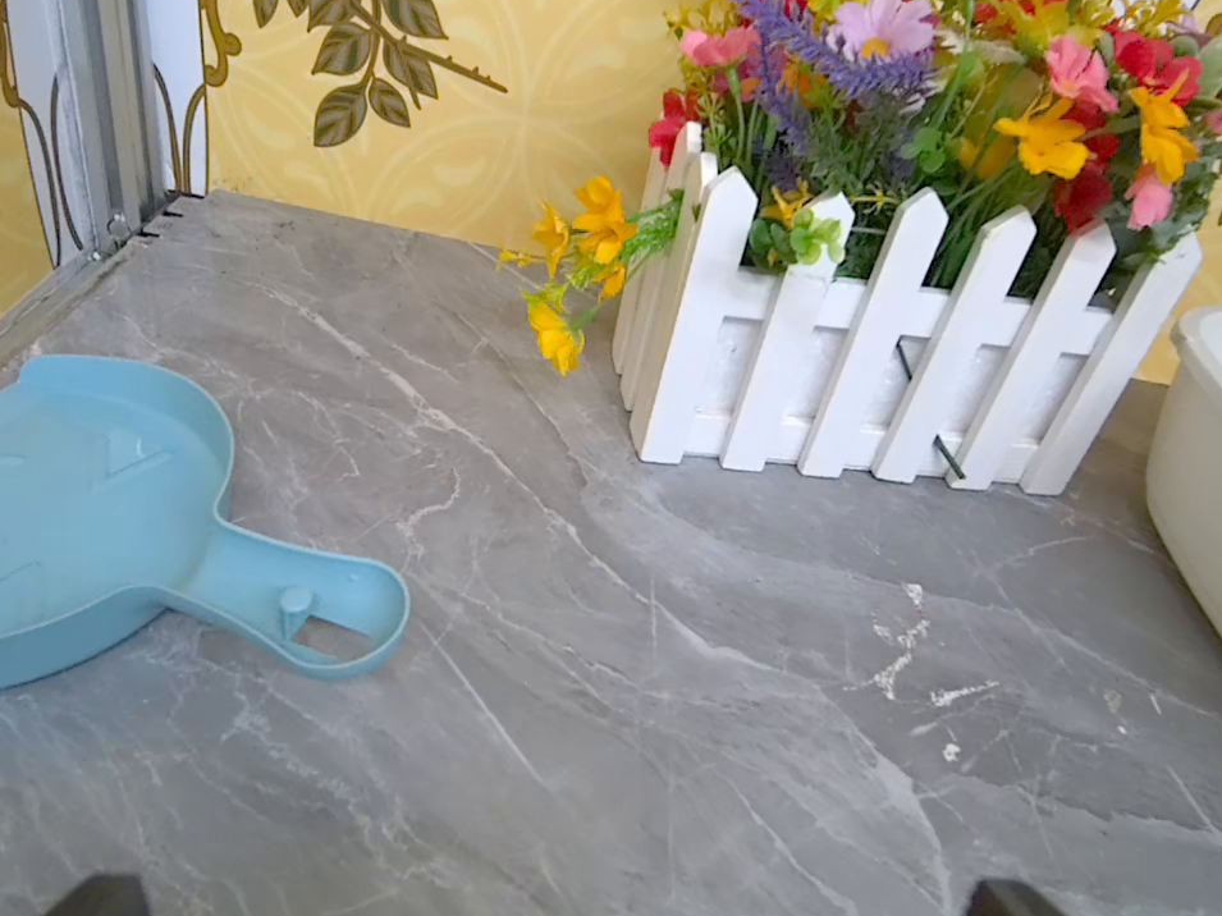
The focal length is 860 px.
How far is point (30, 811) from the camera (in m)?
0.213
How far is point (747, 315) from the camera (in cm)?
32.8
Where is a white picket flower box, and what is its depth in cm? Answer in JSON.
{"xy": [758, 365], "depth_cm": 34.0}
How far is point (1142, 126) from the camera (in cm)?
27.6
